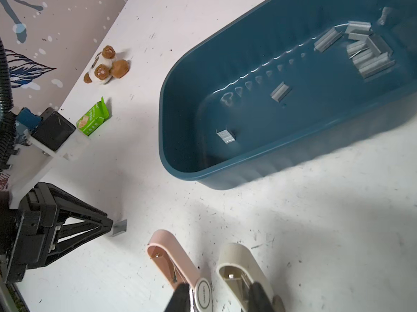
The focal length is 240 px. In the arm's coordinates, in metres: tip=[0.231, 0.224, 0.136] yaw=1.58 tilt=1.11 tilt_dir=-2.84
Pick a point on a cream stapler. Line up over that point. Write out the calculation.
Cream stapler: pixel (238, 266)
Spot straight below the gripper: (295, 305)
Error right in the picture ≈ -0.015 m
Error up in the picture ≈ 0.017 m
Picture right, in the arm's axes = (cos(yaw), sin(yaw)) = (cos(1.58), sin(1.58)) = (-0.009, 1.000)
Picture up, in the arm's axes = (-sin(yaw), cos(yaw)) = (-1.000, -0.009)
Move = error right · picture right + error up · picture up = -0.015 · (-0.009, 1.000) + 0.017 · (-1.000, -0.009) = (-0.017, -0.015) m
Target = tip + move = (0.231, 0.224) + (-0.017, -0.015) = (0.214, 0.209) m
Distance to move = √((-0.017)² + (-0.015)²) = 0.023 m
Lined up to begin with (within 0.02 m)? 0.023 ≥ 0.02, so no
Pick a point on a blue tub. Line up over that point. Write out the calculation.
Blue tub: pixel (282, 151)
Spot straight below the gripper: (295, 305)
Error right in the picture ≈ 0.021 m, after correcting for the viewing angle (in raw pixels, the point is left of the landing spot)
Error up in the picture ≈ 0.093 m
Picture right, in the arm's axes = (cos(yaw), sin(yaw)) = (cos(1.58), sin(1.58)) = (-0.009, 1.000)
Picture up, in the arm's axes = (-sin(yaw), cos(yaw)) = (-1.000, -0.009)
Move = error right · picture right + error up · picture up = 0.021 · (-0.009, 1.000) + 0.093 · (-1.000, -0.009) = (-0.093, 0.020) m
Target = tip + move = (0.231, 0.224) + (-0.093, 0.020) = (0.138, 0.244) m
Distance to move = √((-0.093)² + 0.020²) = 0.095 m
Lined up to begin with (within 0.02 m)? 0.095 ≥ 0.02, so no
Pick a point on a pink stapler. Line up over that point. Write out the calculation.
Pink stapler: pixel (173, 261)
Spot straight below the gripper: (295, 305)
Error right in the picture ≈ -0.079 m
Error up in the picture ≈ 0.029 m
Picture right, in the arm's axes = (cos(yaw), sin(yaw)) = (cos(1.58), sin(1.58)) = (-0.009, 1.000)
Picture up, in the arm's axes = (-sin(yaw), cos(yaw)) = (-1.000, -0.009)
Move = error right · picture right + error up · picture up = -0.079 · (-0.009, 1.000) + 0.029 · (-1.000, -0.009) = (-0.028, -0.079) m
Target = tip + move = (0.231, 0.224) + (-0.028, -0.079) = (0.203, 0.145) m
Distance to move = √((-0.028)² + (-0.079)²) = 0.084 m
Lined up to begin with (within 0.02 m)? 0.084 ≥ 0.02, so no
